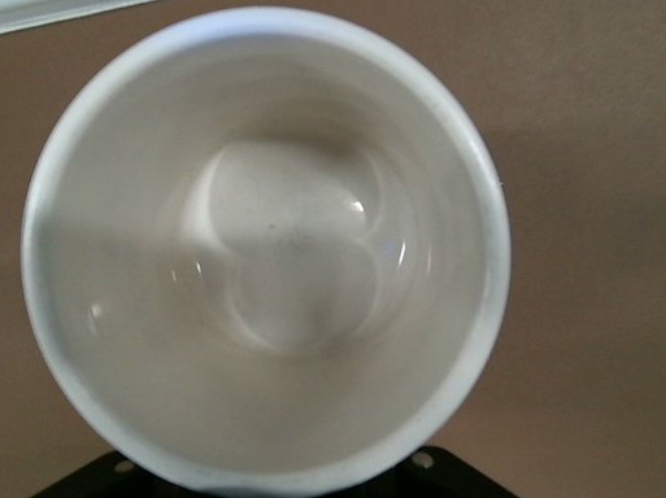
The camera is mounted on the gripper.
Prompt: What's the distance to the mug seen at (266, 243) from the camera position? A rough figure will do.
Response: 0.18 meters

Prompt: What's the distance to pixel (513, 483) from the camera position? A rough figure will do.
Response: 0.24 meters

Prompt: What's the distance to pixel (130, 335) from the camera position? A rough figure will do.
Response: 0.12 meters

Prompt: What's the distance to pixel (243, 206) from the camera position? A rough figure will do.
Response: 0.18 meters

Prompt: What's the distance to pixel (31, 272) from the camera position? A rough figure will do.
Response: 0.09 meters

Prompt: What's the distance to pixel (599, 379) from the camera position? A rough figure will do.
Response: 0.23 meters

